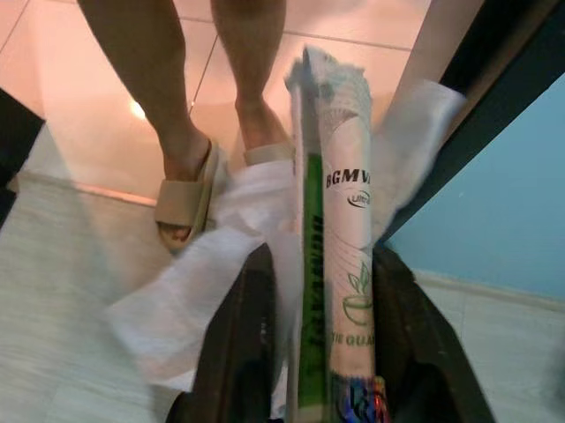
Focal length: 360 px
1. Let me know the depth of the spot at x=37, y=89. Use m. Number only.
0.853
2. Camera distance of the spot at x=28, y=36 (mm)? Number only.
897
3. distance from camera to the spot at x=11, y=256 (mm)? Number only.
740
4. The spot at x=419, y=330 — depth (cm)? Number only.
6.8
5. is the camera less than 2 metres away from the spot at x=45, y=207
yes
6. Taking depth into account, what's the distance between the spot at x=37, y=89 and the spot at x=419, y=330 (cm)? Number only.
104.0
